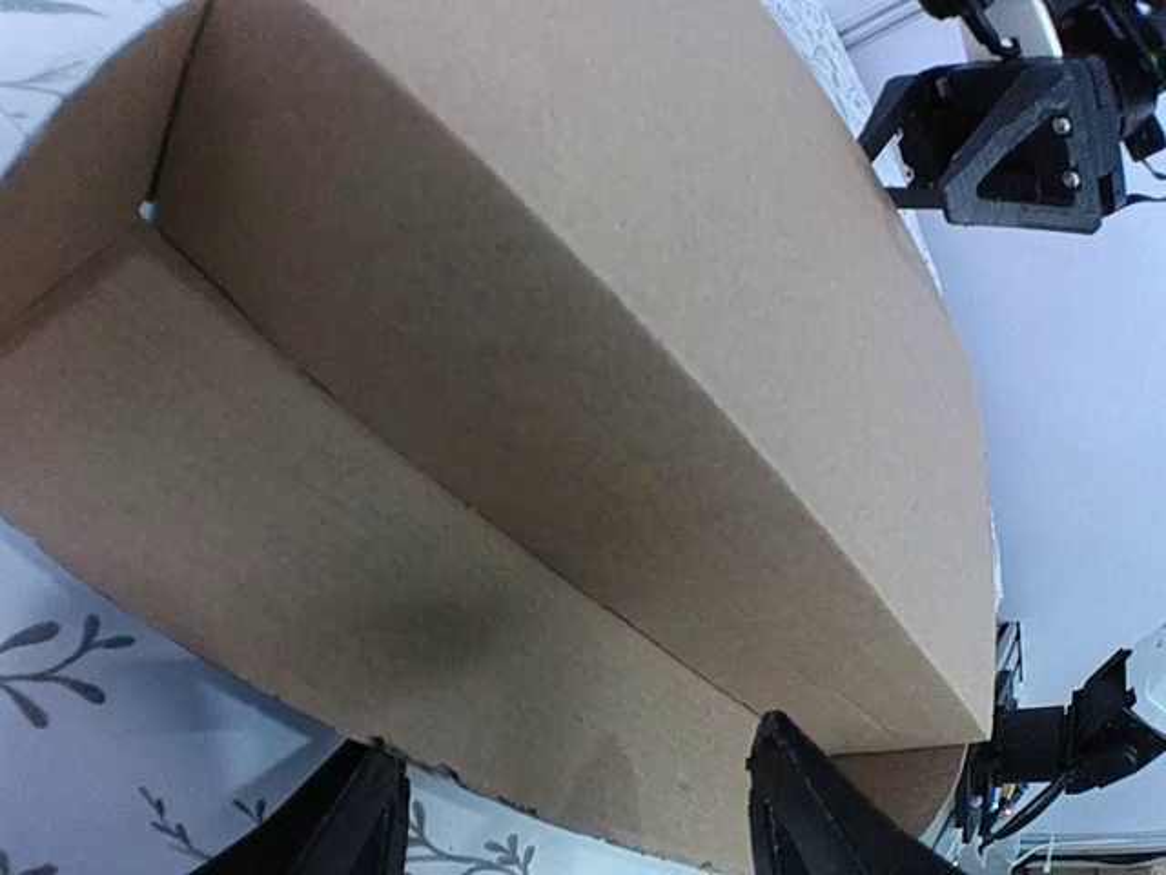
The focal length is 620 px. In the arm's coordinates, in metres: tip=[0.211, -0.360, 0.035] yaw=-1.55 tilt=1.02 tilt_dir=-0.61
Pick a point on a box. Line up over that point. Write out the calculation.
Box: pixel (512, 409)
Going straight down, the gripper lands at: (495, 730)
Gap right in the picture: about -0.019 m (measured in the arm's xy plane; from this camera angle, the point appears right of the landing spot)
Gap up in the picture: about 0.053 m
Picture right, in the arm's axes = (cos(yaw), sin(yaw)) = (cos(-1.55), sin(-1.55)) = (0.021, -1.000)
Picture up, in the arm's axes = (-sin(yaw), cos(yaw)) = (1.000, 0.021)
Move = gap right * picture right + gap up * picture up = -0.019 * (0.021, -1.000) + 0.053 * (1.000, 0.021) = (0.053, 0.020) m
Goal = tip + move = (0.211, -0.360) + (0.053, 0.020) = (0.264, -0.340) m
Length of the move = sqrt(0.053^2 + 0.020^2) = 0.057 m
Lined up already (within 0.02 m)? 0.057 >= 0.02, so no
